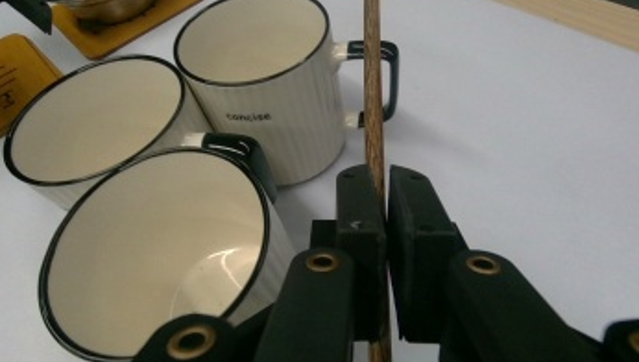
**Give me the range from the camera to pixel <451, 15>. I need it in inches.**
roughly 13.9 in

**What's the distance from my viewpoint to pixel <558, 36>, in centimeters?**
roughly 31.8 cm

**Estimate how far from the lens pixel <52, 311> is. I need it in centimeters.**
roughly 14.5 cm

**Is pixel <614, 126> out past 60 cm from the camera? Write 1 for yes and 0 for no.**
0

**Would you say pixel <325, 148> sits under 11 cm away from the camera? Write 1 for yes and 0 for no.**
0

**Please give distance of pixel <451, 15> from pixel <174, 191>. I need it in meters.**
roughly 0.292 m

